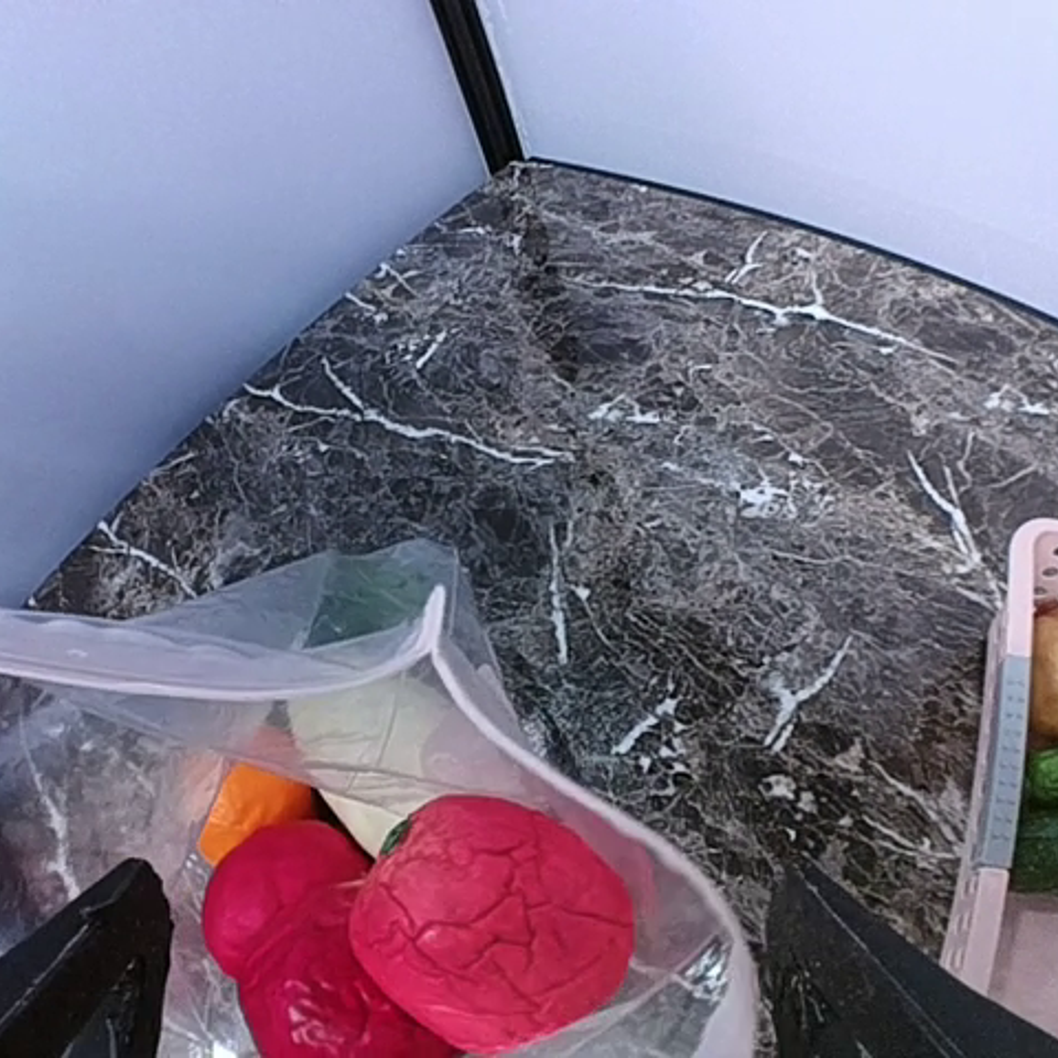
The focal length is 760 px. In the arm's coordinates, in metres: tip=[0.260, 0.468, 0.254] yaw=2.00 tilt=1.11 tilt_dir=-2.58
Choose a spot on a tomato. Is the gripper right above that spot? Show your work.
Tomato: at (492, 913)
Where the gripper would land: (568, 956)
Gap right in the picture ≈ -0.017 m
Gap up in the picture ≈ 0.011 m
Picture right, in the arm's axes = (cos(yaw), sin(yaw)) = (cos(2.00), sin(2.00)) = (-0.416, 0.909)
Picture up, in the arm's axes = (-sin(yaw), cos(yaw)) = (-0.909, -0.416)
Move = gap right × picture right + gap up × picture up = -0.017 × (-0.416, 0.909) + 0.011 × (-0.909, -0.416) = (-0.003, -0.020) m
Goal = tip + move = (0.260, 0.468) + (-0.003, -0.020) = (0.257, 0.448) m
Length of the move = √((-0.003)² + (-0.020)²) = 0.02022 m
Lined up (within 0.02 m)? 0.02022 ≥ 0.02, so no
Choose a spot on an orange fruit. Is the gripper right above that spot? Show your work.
Orange fruit: at (250, 805)
Where the gripper would land: (568, 956)
Gap right in the picture ≈ -0.145 m
Gap up in the picture ≈ 0.071 m
Picture right, in the arm's axes = (cos(yaw), sin(yaw)) = (cos(2.00), sin(2.00)) = (-0.416, 0.909)
Picture up, in the arm's axes = (-sin(yaw), cos(yaw)) = (-0.909, -0.416)
Move = gap right × picture right + gap up × picture up = -0.145 × (-0.416, 0.909) + 0.071 × (-0.909, -0.416) = (-0.004, -0.161) m
Goal = tip + move = (0.260, 0.468) + (-0.004, -0.161) = (0.256, 0.307) m
Length of the move = √((-0.004)² + (-0.161)²) = 0.161 m
Lined up (within 0.02 m)? 0.161 ≥ 0.02, so no
